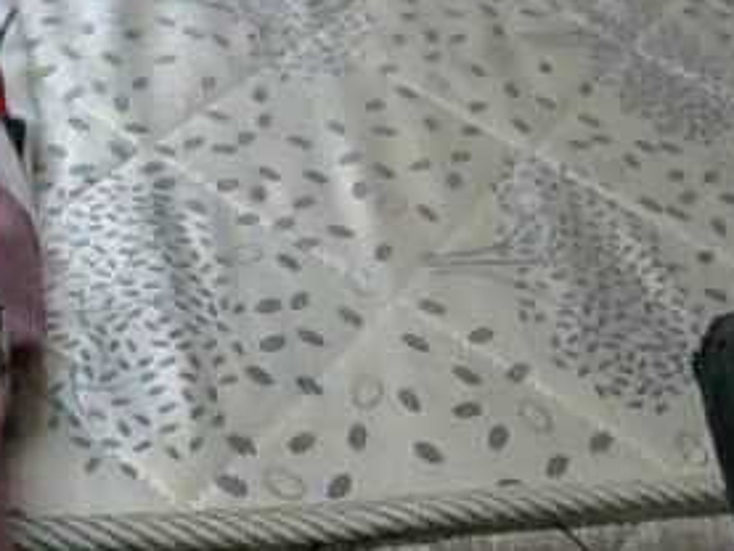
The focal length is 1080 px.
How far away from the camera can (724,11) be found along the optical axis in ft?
1.699

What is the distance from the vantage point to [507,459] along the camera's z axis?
30.9 centimetres

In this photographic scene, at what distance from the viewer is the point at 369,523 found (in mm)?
279

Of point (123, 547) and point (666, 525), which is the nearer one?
point (123, 547)

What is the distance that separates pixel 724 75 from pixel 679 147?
65mm

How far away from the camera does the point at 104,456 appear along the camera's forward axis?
27.4 centimetres

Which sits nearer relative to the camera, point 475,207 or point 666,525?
point 666,525

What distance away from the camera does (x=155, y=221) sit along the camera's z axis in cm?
33.5

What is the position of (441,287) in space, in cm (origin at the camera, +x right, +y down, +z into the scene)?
(2.3, 0.4, 34.6)

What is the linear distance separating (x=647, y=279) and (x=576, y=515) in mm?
104

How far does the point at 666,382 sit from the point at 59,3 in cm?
25.2

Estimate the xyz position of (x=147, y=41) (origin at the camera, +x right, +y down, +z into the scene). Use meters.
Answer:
(-0.081, -0.086, 0.395)

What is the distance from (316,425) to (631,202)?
0.163 metres

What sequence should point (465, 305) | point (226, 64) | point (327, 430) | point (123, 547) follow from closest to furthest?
point (123, 547) < point (327, 430) < point (465, 305) < point (226, 64)

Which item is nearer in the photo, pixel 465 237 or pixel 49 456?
pixel 49 456

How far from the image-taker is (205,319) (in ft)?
1.026

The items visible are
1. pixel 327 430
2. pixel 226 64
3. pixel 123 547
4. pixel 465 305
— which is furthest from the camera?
pixel 226 64

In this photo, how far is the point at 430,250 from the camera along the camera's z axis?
0.356 metres

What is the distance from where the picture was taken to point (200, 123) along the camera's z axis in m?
0.373

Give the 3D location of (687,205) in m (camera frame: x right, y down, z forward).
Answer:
(0.116, -0.025, 0.407)

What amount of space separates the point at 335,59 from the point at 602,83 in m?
0.113

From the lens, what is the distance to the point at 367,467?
29.4cm

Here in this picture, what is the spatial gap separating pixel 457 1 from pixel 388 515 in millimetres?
258
